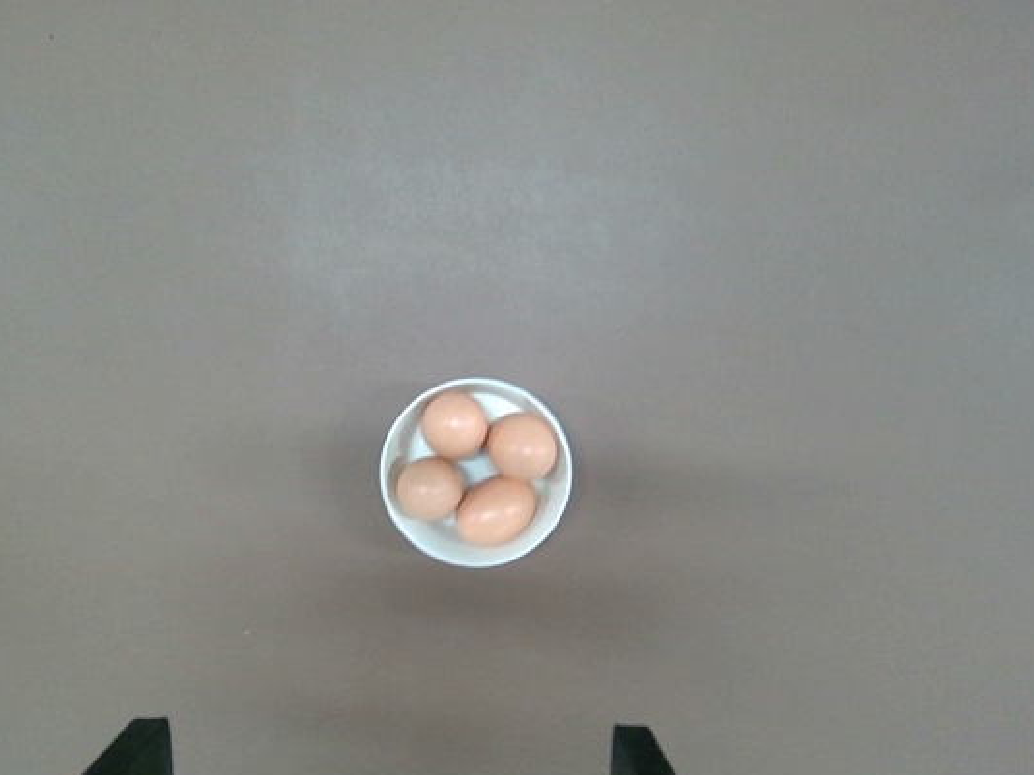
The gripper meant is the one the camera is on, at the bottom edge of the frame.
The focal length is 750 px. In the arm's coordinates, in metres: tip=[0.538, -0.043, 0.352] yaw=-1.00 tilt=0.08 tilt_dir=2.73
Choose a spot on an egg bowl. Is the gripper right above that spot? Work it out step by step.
Egg bowl: pixel (435, 540)
Going straight down, the gripper lands at: (459, 481)
Error right in the picture ≈ -0.017 m
Error up in the picture ≈ -0.039 m
Picture right, in the arm's axes = (cos(yaw), sin(yaw)) = (cos(-1.00), sin(-1.00)) = (0.540, -0.841)
Picture up, in the arm's axes = (-sin(yaw), cos(yaw)) = (0.841, 0.540)
Move = error right × picture right + error up × picture up = -0.017 × (0.540, -0.841) + (-0.039) × (0.841, 0.540) = (-0.042, -0.007) m
New position = tip + move = (0.538, -0.043) + (-0.042, -0.007) = (0.496, -0.050) m
Length of the move = √((-0.042)² + (-0.007)²) = 0.043 m
Lined up (within 0.02 m)? 0.043 ≥ 0.02, so no
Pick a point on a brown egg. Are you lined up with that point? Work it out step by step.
Brown egg: pixel (495, 511)
Going straight down, the gripper lands at: (459, 481)
Error right in the picture ≈ 0.022 m
Error up in the picture ≈ -0.018 m
Picture right, in the arm's axes = (cos(yaw), sin(yaw)) = (cos(-1.00), sin(-1.00)) = (0.540, -0.841)
Picture up, in the arm's axes = (-sin(yaw), cos(yaw)) = (0.841, 0.540)
Move = error right × picture right + error up × picture up = 0.022 × (0.540, -0.841) + (-0.018) × (0.841, 0.540) = (-0.003, -0.028) m
New position = tip + move = (0.538, -0.043) + (-0.003, -0.028) = (0.535, -0.071) m
Length of the move = √((-0.003)² + (-0.028)²) = 0.028 m
Lined up (within 0.02 m)? 0.028 ≥ 0.02, so no
